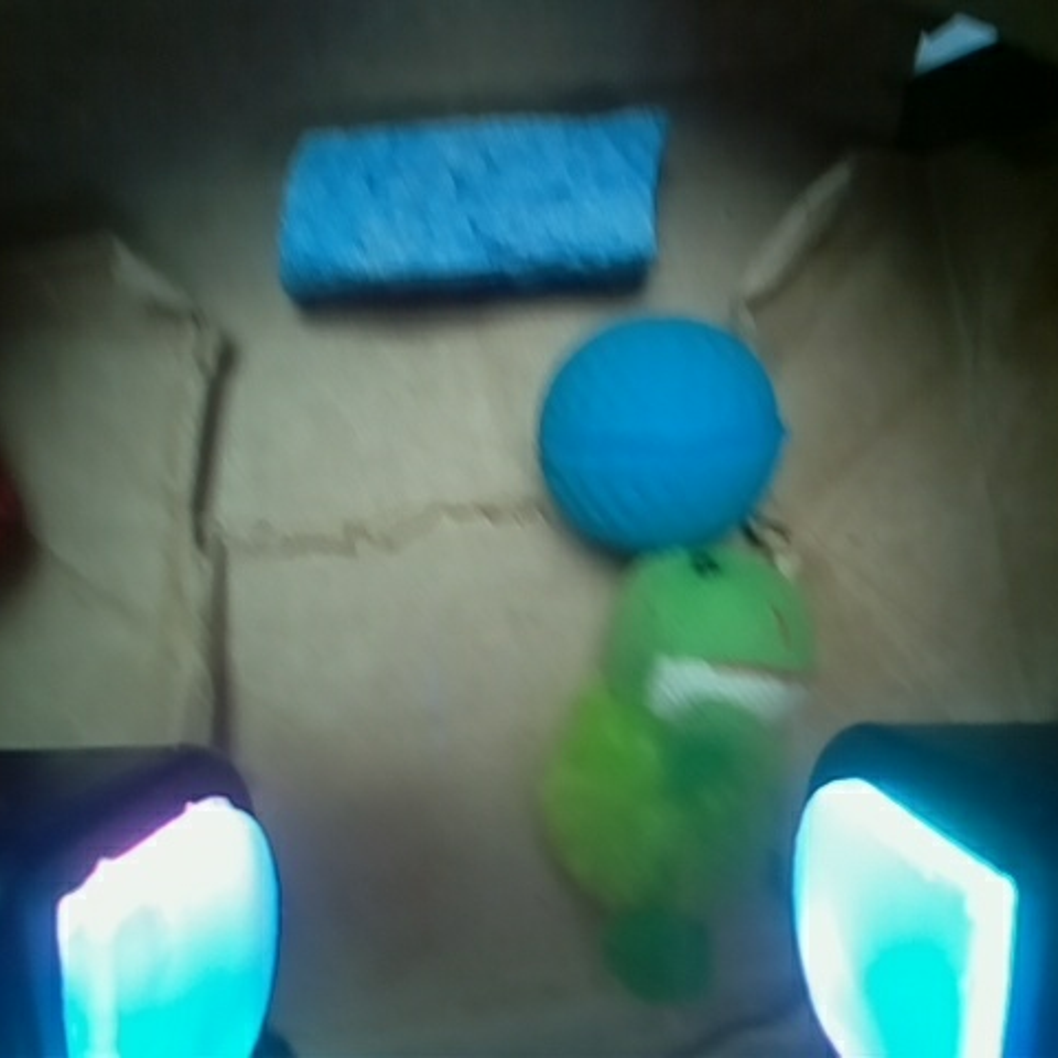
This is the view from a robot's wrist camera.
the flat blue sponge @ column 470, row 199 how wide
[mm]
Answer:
roughly 30 millimeters
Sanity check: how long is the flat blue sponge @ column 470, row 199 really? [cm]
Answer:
roughly 6.4 centimeters
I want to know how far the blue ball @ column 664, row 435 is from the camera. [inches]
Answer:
roughly 4.1 inches
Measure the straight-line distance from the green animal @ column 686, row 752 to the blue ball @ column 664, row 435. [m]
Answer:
roughly 0.046 meters
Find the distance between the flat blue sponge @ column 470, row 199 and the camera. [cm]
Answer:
roughly 12.1 centimeters
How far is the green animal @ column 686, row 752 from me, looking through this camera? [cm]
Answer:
roughly 10.4 centimeters
